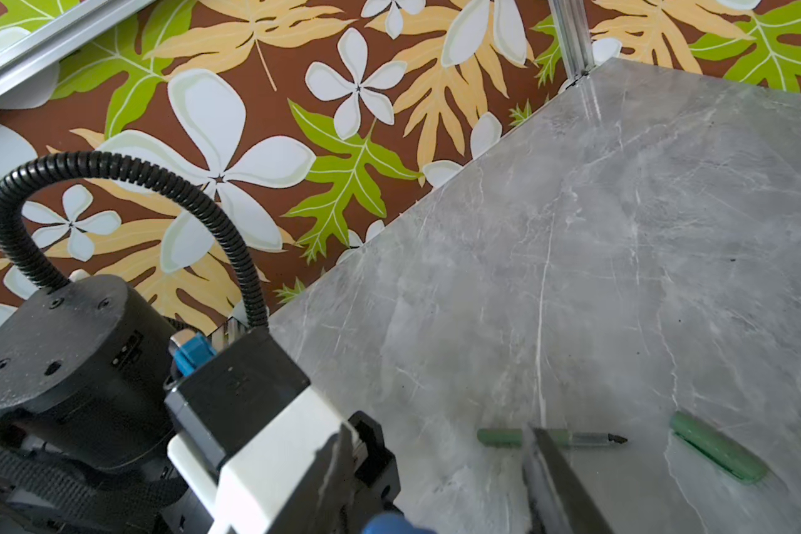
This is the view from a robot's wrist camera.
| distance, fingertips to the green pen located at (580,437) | 0.298 metres |
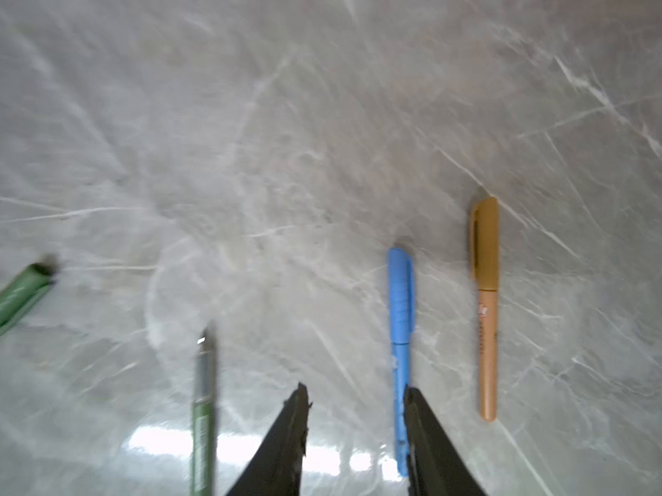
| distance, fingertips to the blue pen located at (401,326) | 0.091 metres |
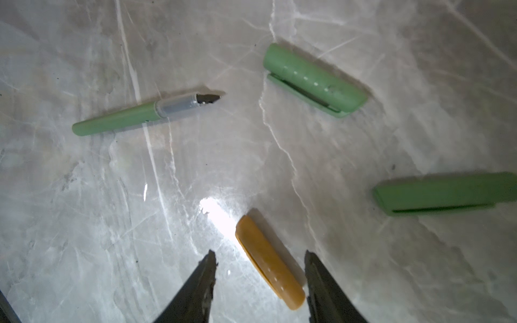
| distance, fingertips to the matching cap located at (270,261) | 0.019 metres |
